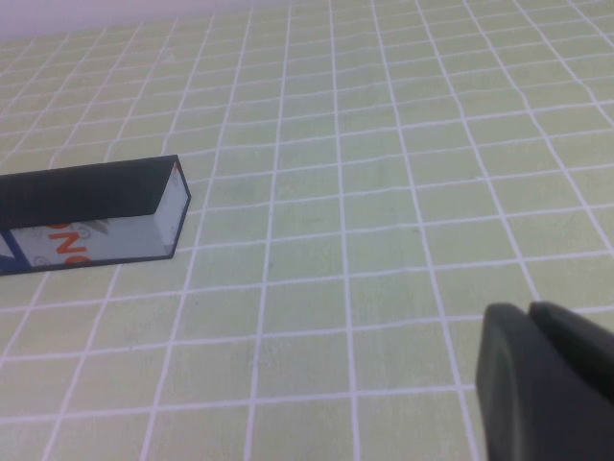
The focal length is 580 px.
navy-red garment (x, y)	not visible
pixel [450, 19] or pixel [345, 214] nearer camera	pixel [345, 214]
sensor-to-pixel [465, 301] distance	308mm
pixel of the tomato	not in this picture
